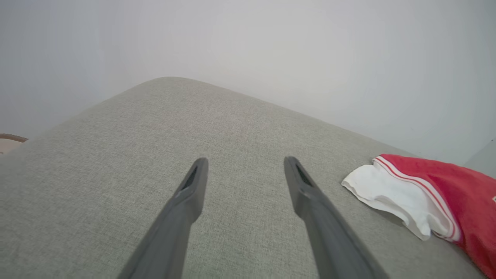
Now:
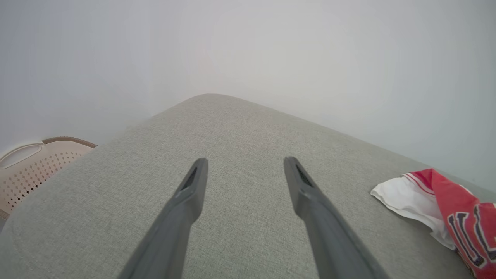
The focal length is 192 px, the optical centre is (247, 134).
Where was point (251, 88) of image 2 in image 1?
[218, 71]
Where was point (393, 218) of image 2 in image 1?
[364, 210]
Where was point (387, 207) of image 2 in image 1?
[358, 198]
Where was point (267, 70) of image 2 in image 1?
[234, 51]
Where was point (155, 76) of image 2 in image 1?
[106, 57]
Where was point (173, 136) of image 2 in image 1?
[114, 128]
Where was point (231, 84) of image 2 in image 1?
[194, 66]
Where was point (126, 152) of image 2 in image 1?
[48, 152]
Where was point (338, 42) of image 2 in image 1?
[309, 19]
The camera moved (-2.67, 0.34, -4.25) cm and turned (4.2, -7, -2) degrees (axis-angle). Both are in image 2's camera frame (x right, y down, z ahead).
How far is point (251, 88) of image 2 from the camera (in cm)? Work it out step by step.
In image 1: (218, 71)
Lens distortion: small
Without the rotation = (218, 71) rotated by (-4.2, 7, 2) degrees = (244, 86)
Disparity in x = 244 − 251 = -7 px, too small to triangulate
Depth by eye ≈ 66.6 cm
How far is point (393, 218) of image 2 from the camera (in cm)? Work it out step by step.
In image 1: (364, 210)
Lens distortion: too large to triangulate
Depth by eye ≈ 25.4 cm
